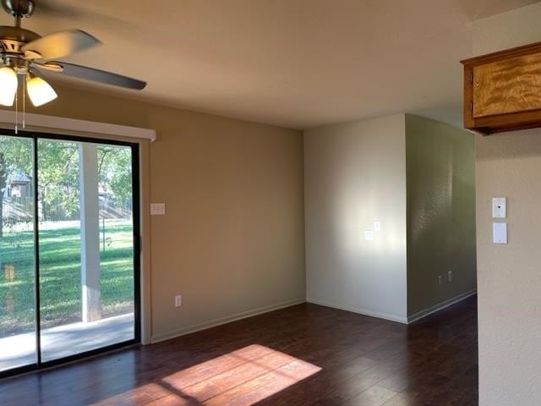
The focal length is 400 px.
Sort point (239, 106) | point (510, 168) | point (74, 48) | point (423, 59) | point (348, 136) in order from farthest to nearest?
point (348, 136), point (239, 106), point (423, 59), point (510, 168), point (74, 48)

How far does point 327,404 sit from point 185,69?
2613mm

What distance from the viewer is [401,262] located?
181 inches

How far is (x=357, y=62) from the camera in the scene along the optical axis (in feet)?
9.39

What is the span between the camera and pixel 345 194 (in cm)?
513

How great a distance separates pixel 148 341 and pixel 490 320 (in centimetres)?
310

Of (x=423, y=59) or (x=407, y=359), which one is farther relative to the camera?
(x=407, y=359)

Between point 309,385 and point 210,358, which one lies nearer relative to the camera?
point 309,385

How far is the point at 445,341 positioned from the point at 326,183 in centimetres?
235

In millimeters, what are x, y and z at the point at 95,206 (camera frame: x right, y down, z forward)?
(-1641, 36, 3754)

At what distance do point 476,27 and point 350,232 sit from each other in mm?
3159

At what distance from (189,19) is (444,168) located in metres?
4.10

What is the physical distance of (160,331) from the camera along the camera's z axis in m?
4.09

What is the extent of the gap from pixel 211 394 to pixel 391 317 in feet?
8.40

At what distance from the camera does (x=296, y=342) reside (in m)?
3.99

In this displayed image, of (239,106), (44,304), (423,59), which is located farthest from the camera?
(239,106)

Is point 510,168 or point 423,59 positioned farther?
point 423,59

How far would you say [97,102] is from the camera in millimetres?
3639

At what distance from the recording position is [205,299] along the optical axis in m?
4.48

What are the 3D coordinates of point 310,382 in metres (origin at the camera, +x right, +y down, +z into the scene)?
(0.31, 1.39, 3.09)

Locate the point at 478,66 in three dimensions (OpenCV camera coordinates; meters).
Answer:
(1.05, -0.69, 2.02)

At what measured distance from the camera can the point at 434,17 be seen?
7.18ft

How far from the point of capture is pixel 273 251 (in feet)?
17.2
